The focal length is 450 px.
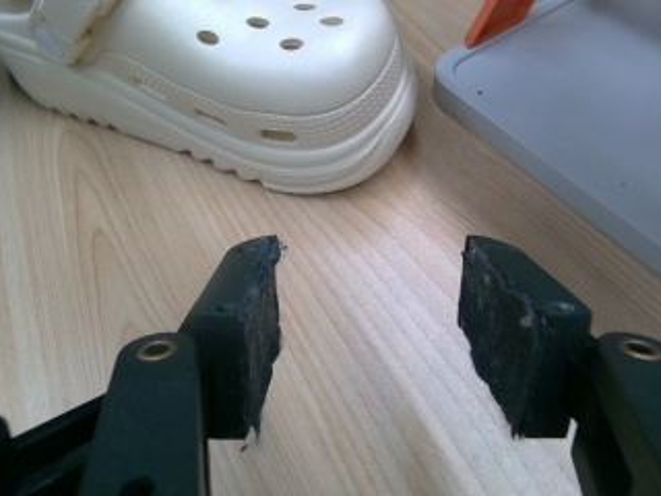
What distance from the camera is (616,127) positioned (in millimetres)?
202

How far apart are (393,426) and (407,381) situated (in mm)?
17

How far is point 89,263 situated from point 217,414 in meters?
0.165

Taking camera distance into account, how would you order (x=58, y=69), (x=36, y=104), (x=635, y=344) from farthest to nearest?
(x=36, y=104) → (x=58, y=69) → (x=635, y=344)

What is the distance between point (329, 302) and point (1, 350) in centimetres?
14.2

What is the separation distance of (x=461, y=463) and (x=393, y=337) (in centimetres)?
4.8

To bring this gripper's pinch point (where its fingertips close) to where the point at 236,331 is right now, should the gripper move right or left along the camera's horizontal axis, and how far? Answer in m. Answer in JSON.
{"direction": "left", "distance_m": 0.024}

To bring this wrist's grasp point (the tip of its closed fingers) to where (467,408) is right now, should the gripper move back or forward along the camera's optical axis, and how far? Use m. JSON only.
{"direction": "forward", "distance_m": 0.040}

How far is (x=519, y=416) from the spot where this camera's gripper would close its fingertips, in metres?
0.048

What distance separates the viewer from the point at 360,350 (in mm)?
169

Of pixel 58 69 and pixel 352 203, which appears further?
pixel 58 69

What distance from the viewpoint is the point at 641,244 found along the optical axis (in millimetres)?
173

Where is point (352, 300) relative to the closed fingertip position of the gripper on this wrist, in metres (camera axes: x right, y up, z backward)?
(-0.001, -0.015, -0.068)

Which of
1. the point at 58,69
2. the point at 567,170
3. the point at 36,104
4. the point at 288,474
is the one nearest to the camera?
the point at 288,474

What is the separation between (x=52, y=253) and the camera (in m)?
0.216

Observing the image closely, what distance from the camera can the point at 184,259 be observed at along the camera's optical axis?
203mm

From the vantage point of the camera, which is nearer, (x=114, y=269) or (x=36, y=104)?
(x=114, y=269)

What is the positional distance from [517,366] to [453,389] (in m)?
0.084

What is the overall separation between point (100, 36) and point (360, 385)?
0.190 m

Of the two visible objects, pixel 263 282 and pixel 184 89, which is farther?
pixel 184 89

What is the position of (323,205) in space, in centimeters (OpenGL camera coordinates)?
(-0.3, 2.0, -20.9)

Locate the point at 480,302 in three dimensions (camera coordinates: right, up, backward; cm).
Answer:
(3.1, -1.1, -9.2)

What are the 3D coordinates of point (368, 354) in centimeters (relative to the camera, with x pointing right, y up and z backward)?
(1.4, -4.0, -16.8)

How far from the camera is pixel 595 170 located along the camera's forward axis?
190 millimetres

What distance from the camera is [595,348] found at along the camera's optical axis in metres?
0.069

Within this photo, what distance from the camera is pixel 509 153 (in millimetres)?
209

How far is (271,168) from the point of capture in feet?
0.679
